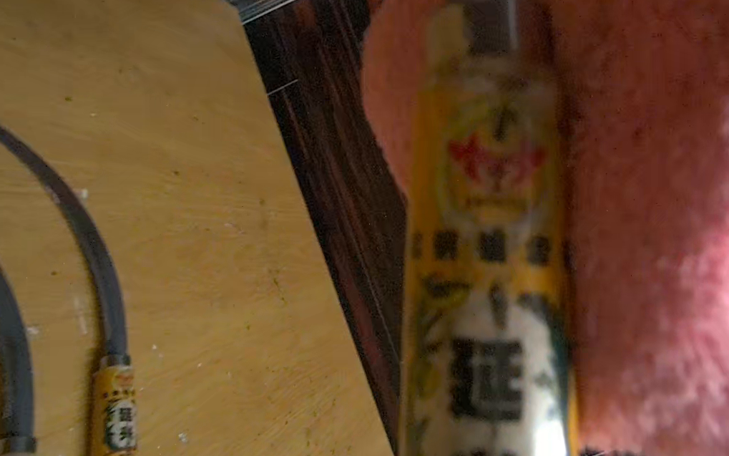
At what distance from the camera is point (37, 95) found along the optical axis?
1.359 ft

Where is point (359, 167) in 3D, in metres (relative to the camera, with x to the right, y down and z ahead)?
(0.001, -0.087, 0.767)

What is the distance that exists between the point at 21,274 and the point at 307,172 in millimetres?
470

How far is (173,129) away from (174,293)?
0.554 ft

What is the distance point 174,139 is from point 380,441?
0.440 meters

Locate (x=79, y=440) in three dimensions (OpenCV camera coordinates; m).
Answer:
(-0.165, 0.121, 0.340)

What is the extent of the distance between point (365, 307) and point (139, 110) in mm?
394

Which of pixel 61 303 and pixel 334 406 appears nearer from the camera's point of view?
pixel 61 303

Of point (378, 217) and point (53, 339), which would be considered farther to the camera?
point (378, 217)

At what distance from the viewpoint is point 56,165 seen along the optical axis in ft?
1.329

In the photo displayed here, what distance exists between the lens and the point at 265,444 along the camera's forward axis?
0.478 metres

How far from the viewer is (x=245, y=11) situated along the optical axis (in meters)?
0.797

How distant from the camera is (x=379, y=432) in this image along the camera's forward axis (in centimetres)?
69.2

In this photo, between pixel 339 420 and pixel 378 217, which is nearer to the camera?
pixel 339 420

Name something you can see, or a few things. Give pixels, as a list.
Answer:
- held sickle [489,378]
- rag [704,132]

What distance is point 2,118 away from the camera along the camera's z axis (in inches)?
15.10

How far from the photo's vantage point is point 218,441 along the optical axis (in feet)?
1.417

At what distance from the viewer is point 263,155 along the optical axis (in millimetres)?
683
